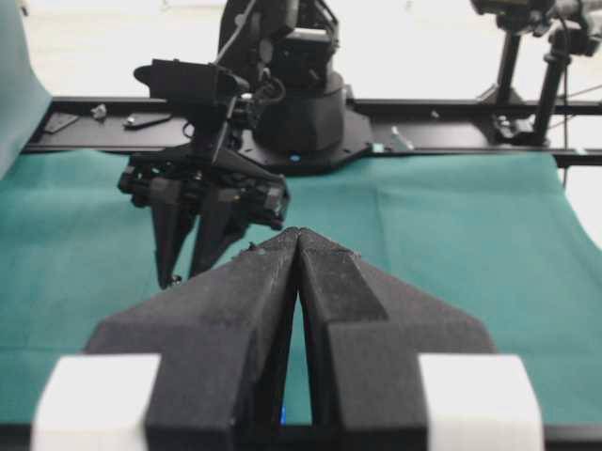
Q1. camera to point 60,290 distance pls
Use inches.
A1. Looks like 21.7 in.

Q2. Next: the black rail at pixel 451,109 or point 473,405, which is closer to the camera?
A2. Pretty sure it's point 473,405.

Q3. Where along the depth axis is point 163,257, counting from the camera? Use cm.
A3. The camera is 43.1 cm from point 163,257.

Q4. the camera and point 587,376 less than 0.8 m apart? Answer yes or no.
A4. yes

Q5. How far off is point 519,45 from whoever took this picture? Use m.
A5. Its depth is about 0.797 m.

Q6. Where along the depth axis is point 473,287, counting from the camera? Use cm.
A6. About 55.7 cm.

